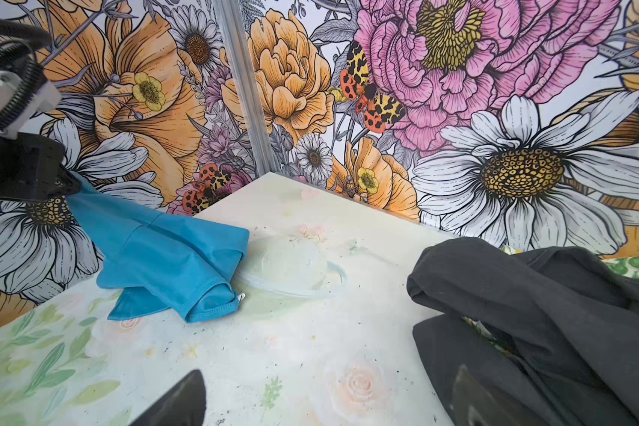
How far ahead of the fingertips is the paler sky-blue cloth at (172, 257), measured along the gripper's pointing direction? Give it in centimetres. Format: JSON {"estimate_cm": 27.2}
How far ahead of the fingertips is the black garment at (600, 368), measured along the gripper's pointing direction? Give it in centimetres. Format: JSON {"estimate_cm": 6.9}
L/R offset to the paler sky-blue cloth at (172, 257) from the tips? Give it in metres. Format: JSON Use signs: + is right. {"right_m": -0.236}
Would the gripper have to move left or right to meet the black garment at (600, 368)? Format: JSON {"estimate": "right"}
